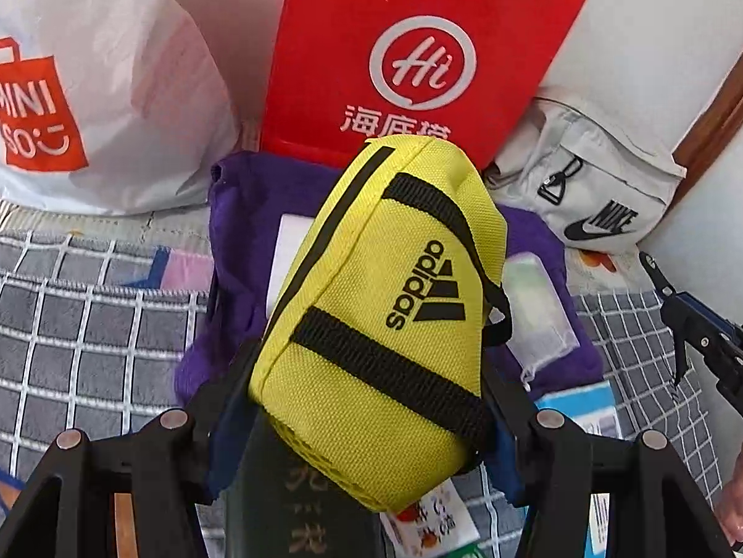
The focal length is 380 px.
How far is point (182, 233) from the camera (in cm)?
29.1
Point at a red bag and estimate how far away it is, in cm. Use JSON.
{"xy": [416, 23], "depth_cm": 23.9}
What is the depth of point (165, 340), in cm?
23.5
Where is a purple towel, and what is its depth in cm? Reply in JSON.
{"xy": [255, 188], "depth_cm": 31.4}
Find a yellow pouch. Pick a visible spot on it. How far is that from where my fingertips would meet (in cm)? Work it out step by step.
Where the fingertips would meet: pixel (360, 347), depth ≈ 13.1 cm
Yellow pouch: pixel (365, 377), depth ≈ 8.1 cm
Ahead = object depth - fingertip depth = 8.1 - 13.1 = -5.0 cm
Right of the fingertips ≈ 0.1 cm
Down from the fingertips ≈ -0.6 cm
Distance = √(ahead² + right² + down²) = √((-5.0)² + 0.1² + (-0.6)²) = 5.0 cm
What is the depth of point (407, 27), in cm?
24.2
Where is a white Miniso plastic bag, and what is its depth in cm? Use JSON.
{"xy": [94, 98], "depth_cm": 16.3}
